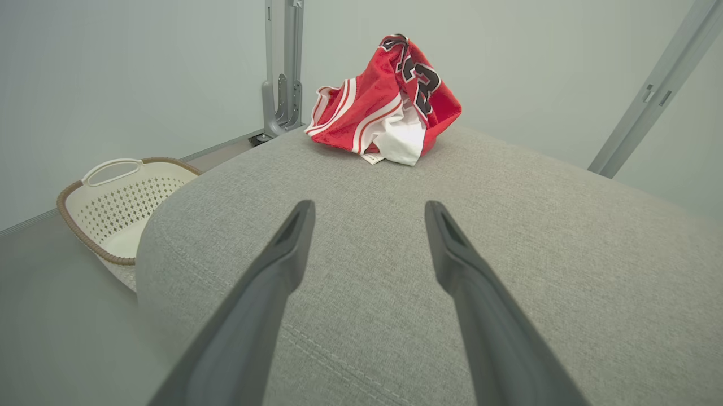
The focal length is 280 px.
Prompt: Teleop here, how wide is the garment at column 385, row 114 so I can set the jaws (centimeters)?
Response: Probably around 15.0 centimeters.

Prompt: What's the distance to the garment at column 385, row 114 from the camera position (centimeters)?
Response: I'd say 32.4 centimeters.

